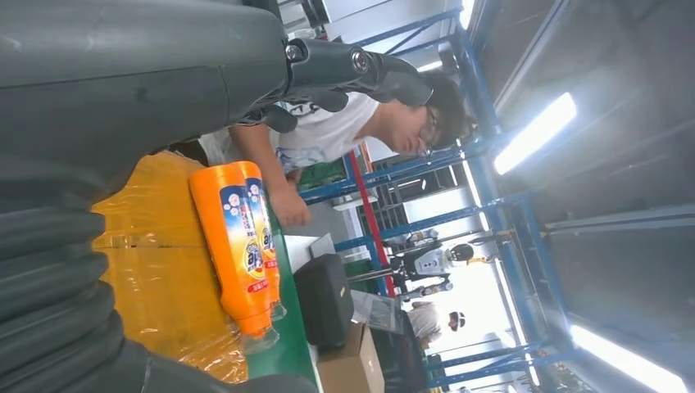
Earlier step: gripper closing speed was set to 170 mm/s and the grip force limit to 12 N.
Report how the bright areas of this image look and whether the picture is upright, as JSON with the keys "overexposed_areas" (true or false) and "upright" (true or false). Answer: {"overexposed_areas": true, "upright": false}
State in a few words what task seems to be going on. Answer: Robot handling bottles at a table
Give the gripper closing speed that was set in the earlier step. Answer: 170 mm/s
I'm trying to tell which is farther from the camera, the black case at (324, 299) or the surface at (114, 279). Answer: The black case at (324, 299).
Estimate, in the real 3D scene, the distance from the black case at (324, 299) to the surface at (114, 279). Answer: They're about 0.625 m apart.
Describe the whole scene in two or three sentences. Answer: The view is turned on its side and shows an indoor workspace with blue metal frames and bright strip lights. Dark robotic parts fill the left and top, near orange bottles with blue labels and a yellow, plastic-wrapped surface. A person in a white T-shirt and glasses is close by, with other people further back.
